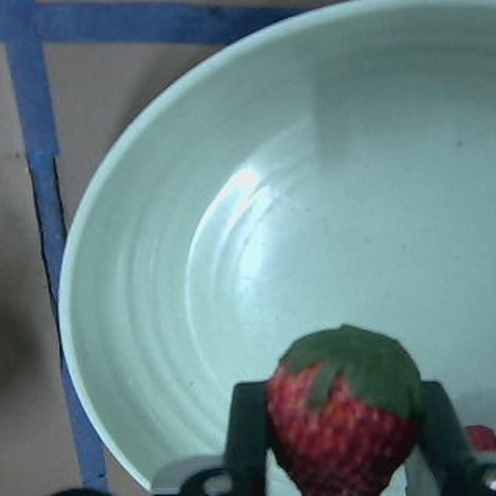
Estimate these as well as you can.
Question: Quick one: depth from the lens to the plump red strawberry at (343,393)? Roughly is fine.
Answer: 14 cm

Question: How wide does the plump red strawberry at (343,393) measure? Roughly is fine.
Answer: 3 cm

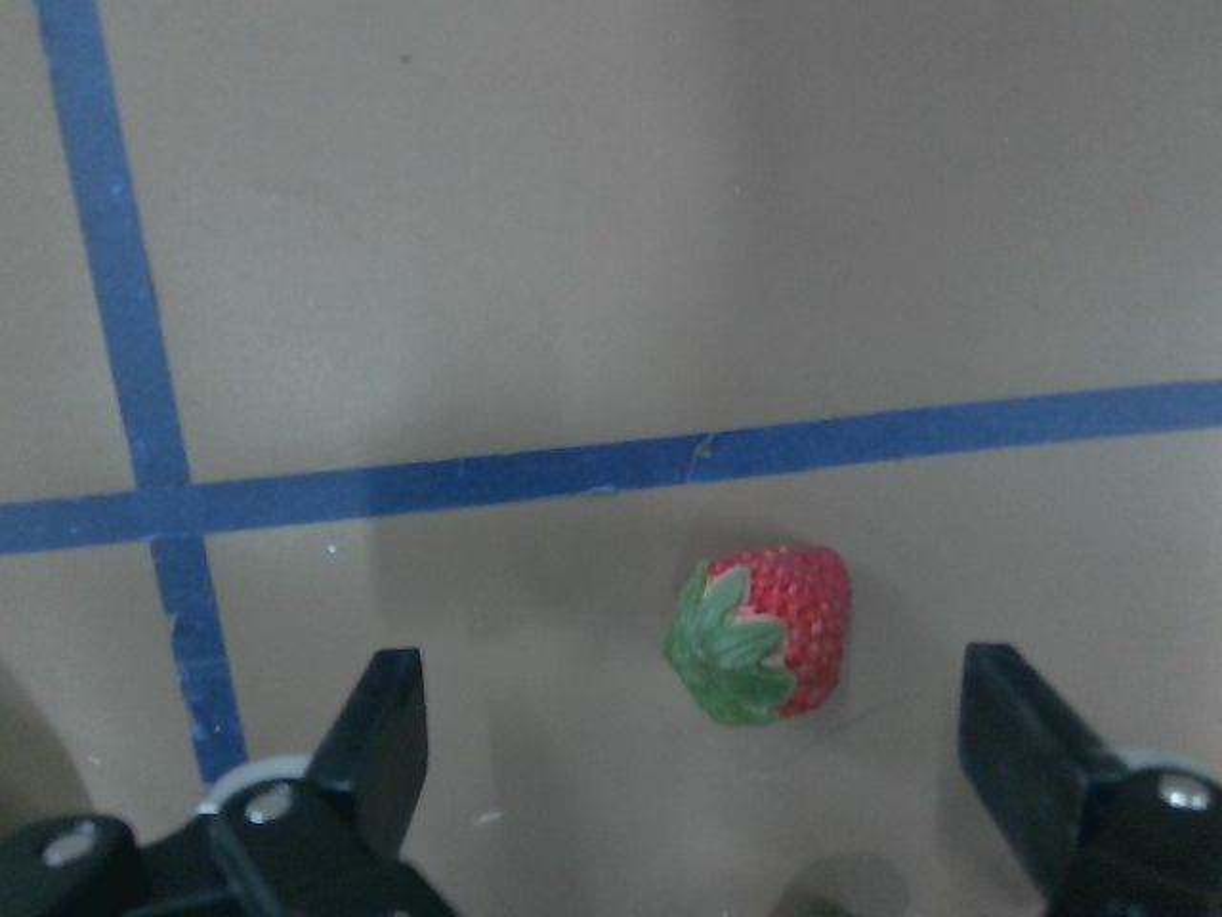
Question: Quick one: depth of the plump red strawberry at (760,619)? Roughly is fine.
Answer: 15 cm

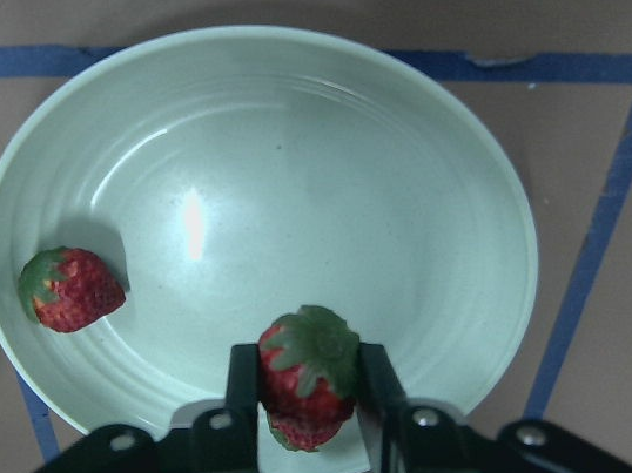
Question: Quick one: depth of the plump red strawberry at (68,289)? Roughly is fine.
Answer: 19 cm

